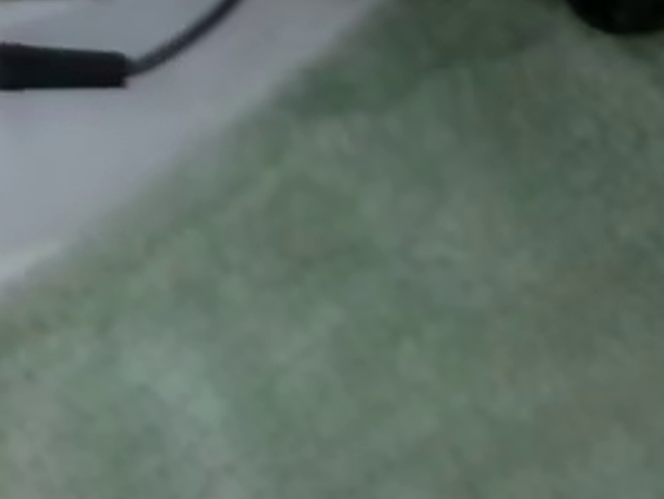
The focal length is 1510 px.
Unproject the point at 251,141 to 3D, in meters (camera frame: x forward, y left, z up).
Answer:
(0.301, 0.016, 0.021)

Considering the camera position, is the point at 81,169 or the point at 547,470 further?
the point at 81,169

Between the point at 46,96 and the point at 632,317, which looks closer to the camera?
the point at 632,317

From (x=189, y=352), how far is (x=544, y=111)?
8.0 cm

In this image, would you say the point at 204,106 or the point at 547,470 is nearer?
the point at 547,470

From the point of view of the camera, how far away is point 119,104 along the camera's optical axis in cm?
32.2

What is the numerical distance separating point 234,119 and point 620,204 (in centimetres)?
8.3

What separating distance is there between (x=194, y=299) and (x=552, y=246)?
68 mm

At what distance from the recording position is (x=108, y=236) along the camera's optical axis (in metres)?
0.298

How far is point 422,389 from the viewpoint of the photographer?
266 mm

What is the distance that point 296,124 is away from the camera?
11.81 inches

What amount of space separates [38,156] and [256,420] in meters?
0.085

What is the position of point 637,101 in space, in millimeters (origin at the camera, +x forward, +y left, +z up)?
(281, -56, 27)

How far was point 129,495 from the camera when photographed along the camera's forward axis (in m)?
0.272

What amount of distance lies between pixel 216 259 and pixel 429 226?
0.041 m

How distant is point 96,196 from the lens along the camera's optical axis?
31.2 centimetres

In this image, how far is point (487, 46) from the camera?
0.296 metres

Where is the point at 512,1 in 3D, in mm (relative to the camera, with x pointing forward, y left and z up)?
(298, -35, 48)

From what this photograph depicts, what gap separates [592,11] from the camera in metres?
0.278

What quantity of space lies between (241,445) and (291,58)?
3.40 inches

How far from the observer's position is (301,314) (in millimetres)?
280
